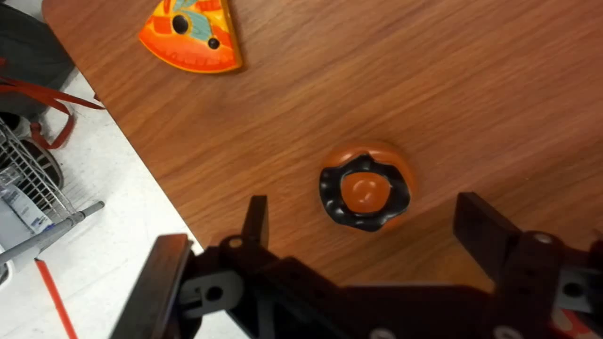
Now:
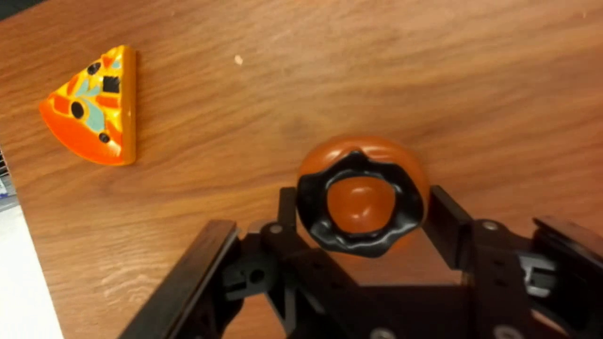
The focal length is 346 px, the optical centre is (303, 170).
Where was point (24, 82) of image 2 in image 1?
[109, 26]
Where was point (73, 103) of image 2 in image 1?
[174, 19]
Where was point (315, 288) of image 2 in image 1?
on the gripper
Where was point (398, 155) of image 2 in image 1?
moved
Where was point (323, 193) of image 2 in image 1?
moved
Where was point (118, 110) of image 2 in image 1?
[220, 11]
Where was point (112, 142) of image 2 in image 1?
[222, 46]
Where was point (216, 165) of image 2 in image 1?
[323, 41]
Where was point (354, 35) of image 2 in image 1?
out of view
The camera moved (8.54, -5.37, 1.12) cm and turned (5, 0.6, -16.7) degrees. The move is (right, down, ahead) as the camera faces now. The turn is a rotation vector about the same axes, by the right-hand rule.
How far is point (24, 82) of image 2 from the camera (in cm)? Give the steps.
Same point in image 1: (109, 26)
Lens distortion: small
With the camera's turn undone = (109, 26) rotated by (-5, -0.6, 16.7) degrees = (156, 11)
Disparity in x = 156 − 24 = 132 px
Pixels from centre = 156 − 303 = -147 px
Depth = (focal length × move right − pixels from centre × move ahead) / disparity = (346 × 8.54 − (-147) × 1.12) / 132 = (2954.84 − (-164.64)) / 132 = 3119.48 / 132 = 23.6 cm
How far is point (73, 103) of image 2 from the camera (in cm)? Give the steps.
Same point in image 1: (174, 19)
Lens distortion: small
With the camera's turn undone = (174, 19) rotated by (-5, -0.6, 16.7) degrees = (218, 23)
Disparity in x = 218 − 73 = 145 px
Pixels from centre = 218 − 303 = -85 px
Depth = (focal length × move right − pixels from centre × move ahead) / disparity = (346 × 8.54 − (-85) × 1.12) / 145 = (2954.84 − (-95.2)) / 145 = 3050.04 / 145 = 21.0 cm
